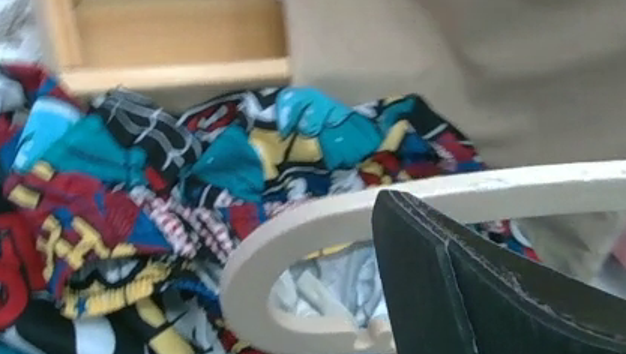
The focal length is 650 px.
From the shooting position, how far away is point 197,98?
16.55 inches

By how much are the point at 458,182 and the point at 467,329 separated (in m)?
0.088

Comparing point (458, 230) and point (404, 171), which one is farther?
point (404, 171)

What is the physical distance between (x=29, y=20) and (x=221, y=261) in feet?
0.726

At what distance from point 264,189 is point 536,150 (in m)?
0.199

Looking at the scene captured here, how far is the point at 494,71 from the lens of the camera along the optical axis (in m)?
0.481

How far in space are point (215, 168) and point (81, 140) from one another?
9.7 cm

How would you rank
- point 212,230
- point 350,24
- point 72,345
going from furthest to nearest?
point 350,24, point 212,230, point 72,345

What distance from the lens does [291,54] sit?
17.34 inches

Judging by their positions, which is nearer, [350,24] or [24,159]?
[24,159]

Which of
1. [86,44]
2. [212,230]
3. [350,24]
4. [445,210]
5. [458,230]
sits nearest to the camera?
[458,230]

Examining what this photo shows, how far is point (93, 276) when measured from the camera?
0.316 meters

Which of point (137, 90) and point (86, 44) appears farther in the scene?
point (86, 44)

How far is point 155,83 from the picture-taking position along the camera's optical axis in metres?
0.389

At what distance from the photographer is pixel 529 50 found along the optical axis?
1.494 feet

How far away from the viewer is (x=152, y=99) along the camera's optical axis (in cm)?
39.9

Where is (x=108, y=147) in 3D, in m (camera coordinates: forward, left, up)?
(0.350, 0.114, 0.016)

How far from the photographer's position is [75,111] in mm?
341

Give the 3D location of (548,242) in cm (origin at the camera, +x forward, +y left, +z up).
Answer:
(50.3, -16.8, -4.6)

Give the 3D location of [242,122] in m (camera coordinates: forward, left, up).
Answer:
(0.404, 0.045, 0.035)

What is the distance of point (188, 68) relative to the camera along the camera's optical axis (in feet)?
1.321

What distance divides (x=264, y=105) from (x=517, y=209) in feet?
0.808

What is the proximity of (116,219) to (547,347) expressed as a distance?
269 mm
